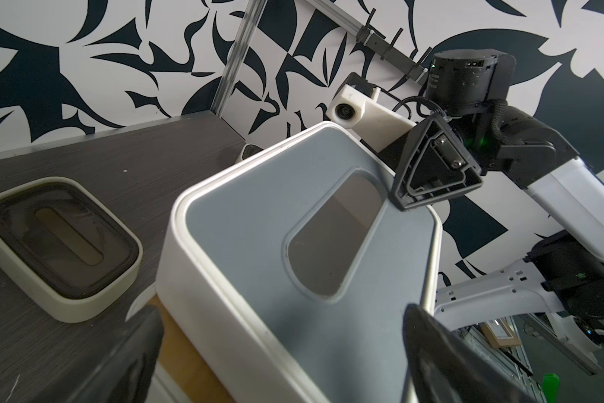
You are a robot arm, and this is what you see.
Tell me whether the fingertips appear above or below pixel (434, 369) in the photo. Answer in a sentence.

In the photo, the fingertips are above pixel (434, 369).

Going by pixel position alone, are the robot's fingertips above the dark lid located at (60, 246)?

No.

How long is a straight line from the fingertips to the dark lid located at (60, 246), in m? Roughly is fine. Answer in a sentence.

The distance from the fingertips to the dark lid located at (60, 246) is 0.38 metres.

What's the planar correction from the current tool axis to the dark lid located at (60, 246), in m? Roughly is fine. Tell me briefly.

Go 0.29 metres left and 0.14 metres down.

